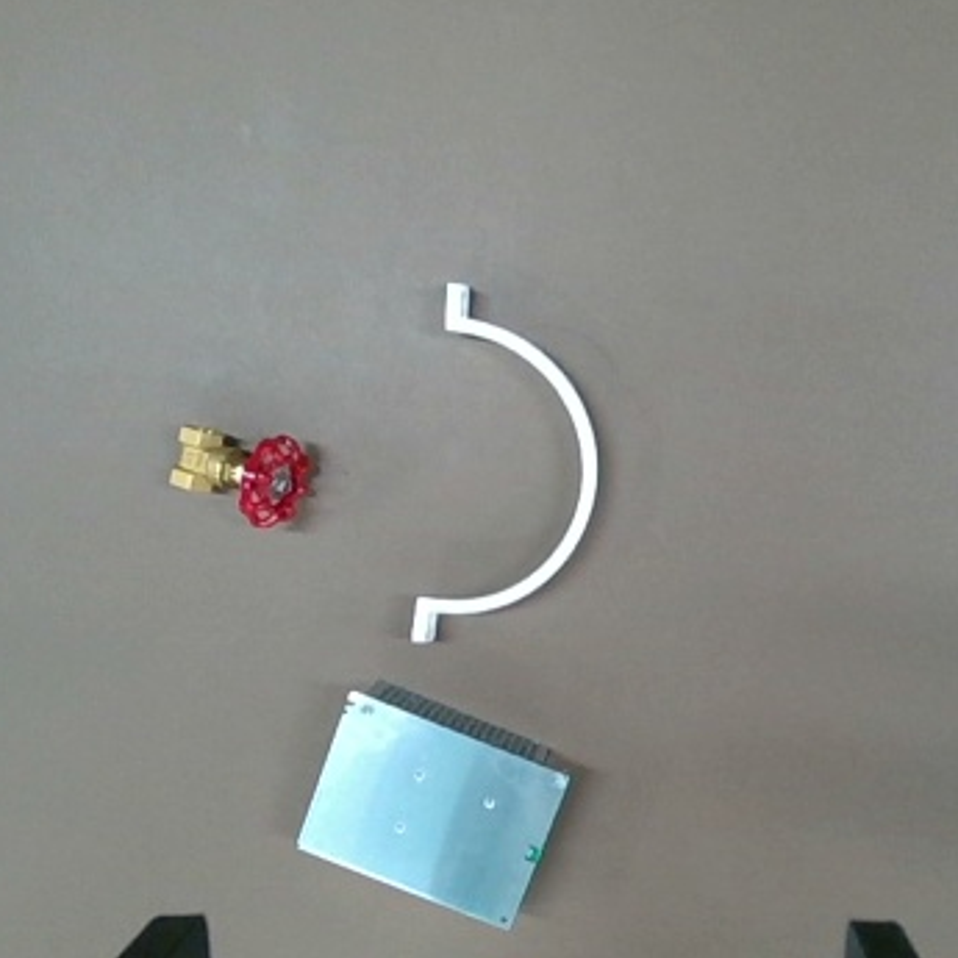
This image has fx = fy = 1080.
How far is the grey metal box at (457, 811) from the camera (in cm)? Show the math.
True size ≈ 13.1 cm
Edges: (326, 760), (545, 846)
Apparent size = √((545 - 326)² + (846 - 760)²) = 235 px
Depth = focal length × true size / apparent size = 1080 × 13.1 / 235 = 60.2 cm
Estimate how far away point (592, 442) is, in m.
0.585
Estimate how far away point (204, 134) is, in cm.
59.2
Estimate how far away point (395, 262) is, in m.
0.596
